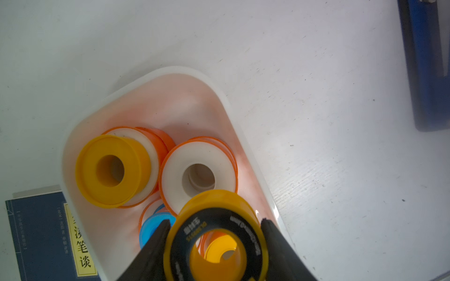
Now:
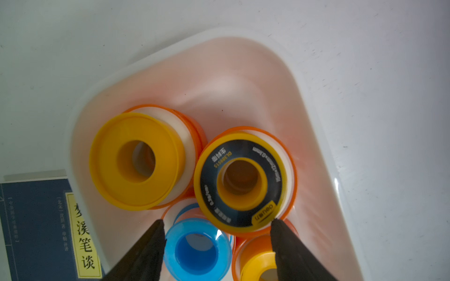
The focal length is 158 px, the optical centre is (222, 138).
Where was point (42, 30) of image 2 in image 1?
[40, 70]
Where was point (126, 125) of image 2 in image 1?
[101, 144]
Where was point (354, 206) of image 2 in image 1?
[305, 195]
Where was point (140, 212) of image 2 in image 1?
[123, 214]
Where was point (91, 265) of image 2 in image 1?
[88, 264]
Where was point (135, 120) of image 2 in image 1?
[108, 140]
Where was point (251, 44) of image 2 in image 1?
[188, 77]
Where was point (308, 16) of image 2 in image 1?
[251, 42]
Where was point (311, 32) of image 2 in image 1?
[254, 54]
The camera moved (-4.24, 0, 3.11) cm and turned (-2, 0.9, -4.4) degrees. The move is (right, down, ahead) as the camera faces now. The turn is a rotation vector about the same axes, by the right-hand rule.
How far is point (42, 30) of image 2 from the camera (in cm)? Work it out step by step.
Match in image 1: (40, 70)
Lens distortion: small, but non-square pixels can throw off triangulation
Estimated depth ≈ 17.0 cm
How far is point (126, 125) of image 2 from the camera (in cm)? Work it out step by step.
Match in image 1: (101, 144)
Lens distortion: small
Without the rotation = (101, 144) rotated by (2, -0.9, 4.4) degrees = (97, 129)
Shift in x = 97 - 126 = -29 px
Pixels from centre = 97 - 222 = -125 px
Depth = (focal length * move right - pixels from centre * move ahead) / shift = (158 * (-4.24) - (-125) * 3.11) / (-29) = (-669.92 - (-388.75)) / (-29) = -281.17 / (-29) = 9.7 cm
